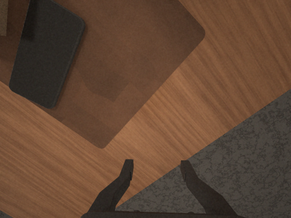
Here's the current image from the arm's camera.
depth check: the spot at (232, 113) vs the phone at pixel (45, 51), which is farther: The spot at (232, 113).
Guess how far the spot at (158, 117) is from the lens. Approx. 23.7 centimetres.
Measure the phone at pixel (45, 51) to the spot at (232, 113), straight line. Approx. 31.0 centimetres.
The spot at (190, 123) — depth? Approx. 24.0 centimetres.
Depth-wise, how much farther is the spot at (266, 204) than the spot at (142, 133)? Approx. 129.7 centimetres.
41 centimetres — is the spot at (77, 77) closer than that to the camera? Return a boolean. True
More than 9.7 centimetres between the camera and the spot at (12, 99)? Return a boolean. True
